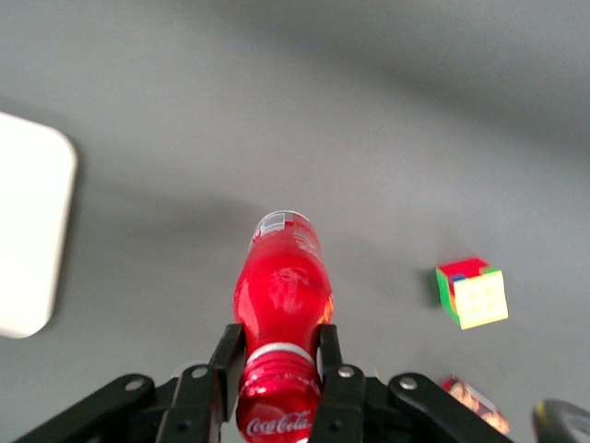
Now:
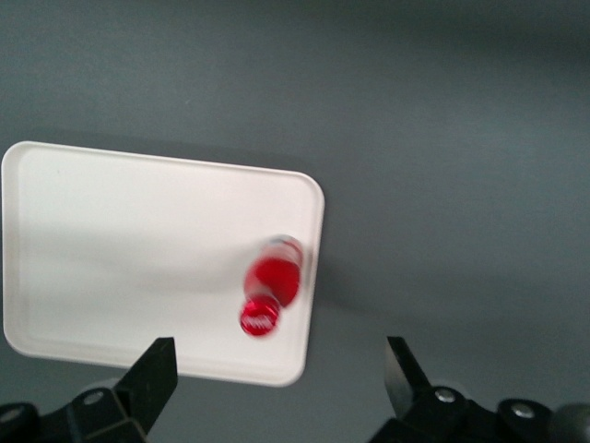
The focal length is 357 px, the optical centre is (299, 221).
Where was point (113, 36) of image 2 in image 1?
out of view
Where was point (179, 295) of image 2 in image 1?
out of view
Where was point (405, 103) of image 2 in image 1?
[172, 79]
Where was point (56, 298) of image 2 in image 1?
out of view
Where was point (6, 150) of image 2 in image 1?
out of view
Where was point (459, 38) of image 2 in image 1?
[234, 22]
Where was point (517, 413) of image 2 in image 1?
on the gripper
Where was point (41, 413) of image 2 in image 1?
on the gripper
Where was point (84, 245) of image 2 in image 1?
out of view
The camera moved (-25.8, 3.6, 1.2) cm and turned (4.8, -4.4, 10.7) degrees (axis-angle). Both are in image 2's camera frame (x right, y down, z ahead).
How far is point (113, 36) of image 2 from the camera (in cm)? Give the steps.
Same point in image 1: out of view, so can't triangulate
Estimated depth ≈ 40.2 cm
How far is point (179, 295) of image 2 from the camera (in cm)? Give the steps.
Same point in image 1: out of view, so can't triangulate
Estimated depth ≈ 44.4 cm
